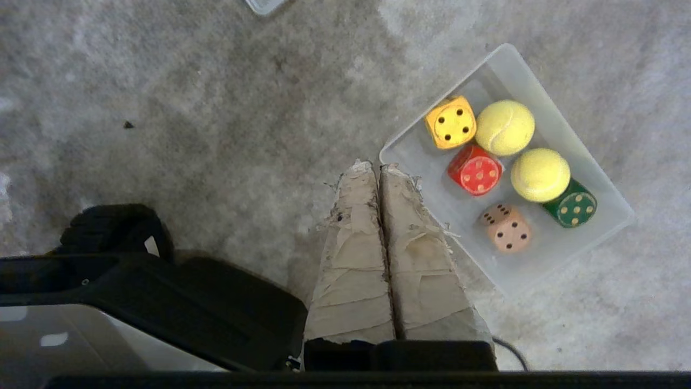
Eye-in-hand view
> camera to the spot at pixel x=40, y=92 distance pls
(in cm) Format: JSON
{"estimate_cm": 44.4}
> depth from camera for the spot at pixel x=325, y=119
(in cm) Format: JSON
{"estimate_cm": 44.1}
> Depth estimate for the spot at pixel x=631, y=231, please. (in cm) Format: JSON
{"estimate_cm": 48.3}
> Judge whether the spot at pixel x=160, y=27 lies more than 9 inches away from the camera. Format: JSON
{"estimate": true}
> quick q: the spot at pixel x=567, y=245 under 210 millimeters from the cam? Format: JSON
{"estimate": false}
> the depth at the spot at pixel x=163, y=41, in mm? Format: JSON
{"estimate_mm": 419}
